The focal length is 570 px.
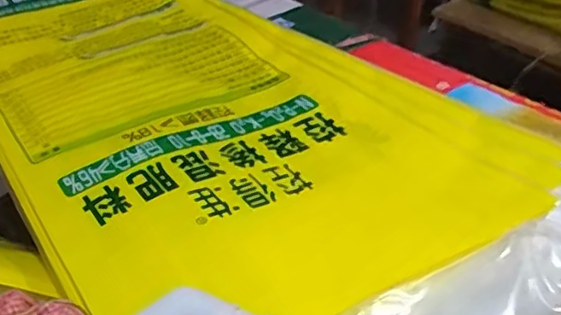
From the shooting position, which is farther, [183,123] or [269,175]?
[183,123]

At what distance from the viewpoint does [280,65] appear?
2.464ft

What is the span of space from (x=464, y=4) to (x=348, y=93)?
1.555 meters

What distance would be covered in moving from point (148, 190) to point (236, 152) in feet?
0.345

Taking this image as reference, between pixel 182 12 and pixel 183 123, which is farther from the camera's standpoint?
pixel 182 12

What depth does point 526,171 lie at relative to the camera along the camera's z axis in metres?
0.545

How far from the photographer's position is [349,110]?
2.125ft

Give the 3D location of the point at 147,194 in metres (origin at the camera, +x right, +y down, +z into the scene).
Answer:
(-0.123, 0.033, 0.512)

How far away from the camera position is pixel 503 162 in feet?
1.830

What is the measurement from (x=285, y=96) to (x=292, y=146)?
10.5 centimetres

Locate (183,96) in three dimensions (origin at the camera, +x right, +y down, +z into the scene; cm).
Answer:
(-11.8, -7.2, 68.8)

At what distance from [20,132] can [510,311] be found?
1.657 ft

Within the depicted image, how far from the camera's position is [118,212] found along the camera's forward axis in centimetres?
49.3

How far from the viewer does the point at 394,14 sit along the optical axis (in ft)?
7.734

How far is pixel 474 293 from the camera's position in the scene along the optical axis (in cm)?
42.3

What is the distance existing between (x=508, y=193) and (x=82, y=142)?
1.340ft

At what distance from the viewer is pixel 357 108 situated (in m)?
0.651

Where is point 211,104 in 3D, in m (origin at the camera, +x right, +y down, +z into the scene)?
(-0.082, -0.060, 0.665)

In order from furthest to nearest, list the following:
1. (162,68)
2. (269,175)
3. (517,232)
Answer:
(162,68) > (269,175) > (517,232)

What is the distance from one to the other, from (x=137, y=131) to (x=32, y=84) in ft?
0.666

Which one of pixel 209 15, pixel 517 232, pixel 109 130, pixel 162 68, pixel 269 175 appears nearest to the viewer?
pixel 517 232

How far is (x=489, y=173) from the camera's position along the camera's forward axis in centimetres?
54.5

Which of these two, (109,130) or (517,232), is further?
(109,130)
